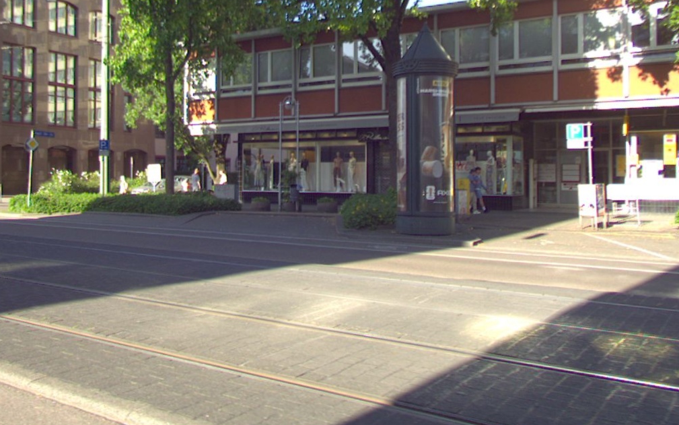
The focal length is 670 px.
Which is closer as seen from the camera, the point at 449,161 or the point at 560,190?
the point at 449,161

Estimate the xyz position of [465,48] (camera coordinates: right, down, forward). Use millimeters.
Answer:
(4913, -6285, 26640)

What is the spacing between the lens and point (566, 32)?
81.3 ft

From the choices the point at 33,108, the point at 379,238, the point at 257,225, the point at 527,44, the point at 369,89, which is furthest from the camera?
the point at 33,108

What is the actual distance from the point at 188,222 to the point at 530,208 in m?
15.2

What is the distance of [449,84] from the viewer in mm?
17393

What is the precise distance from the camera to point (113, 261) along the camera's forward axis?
1066cm

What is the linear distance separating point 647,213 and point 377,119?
34.8 feet

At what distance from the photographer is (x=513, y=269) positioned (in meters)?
11.6

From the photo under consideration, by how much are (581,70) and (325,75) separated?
34.6ft

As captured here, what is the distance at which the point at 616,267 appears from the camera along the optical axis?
12.3m

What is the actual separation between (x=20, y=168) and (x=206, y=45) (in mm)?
27846

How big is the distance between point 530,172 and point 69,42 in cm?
3502

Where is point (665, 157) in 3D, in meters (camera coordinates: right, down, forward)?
(13.88, -2.37, 30.23)

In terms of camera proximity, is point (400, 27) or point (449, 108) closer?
point (449, 108)

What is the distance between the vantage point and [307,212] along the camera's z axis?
1097 inches

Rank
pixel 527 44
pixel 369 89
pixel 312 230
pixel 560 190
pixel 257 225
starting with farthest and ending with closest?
1. pixel 560 190
2. pixel 369 89
3. pixel 527 44
4. pixel 257 225
5. pixel 312 230

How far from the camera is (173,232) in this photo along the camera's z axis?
61.6 ft

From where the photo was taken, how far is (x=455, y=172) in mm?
17833

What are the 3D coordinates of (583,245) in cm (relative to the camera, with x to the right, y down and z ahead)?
(556, 71, 1624)

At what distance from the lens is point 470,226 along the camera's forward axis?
20026 mm

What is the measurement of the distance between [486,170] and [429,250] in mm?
15323

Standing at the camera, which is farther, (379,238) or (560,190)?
(560,190)
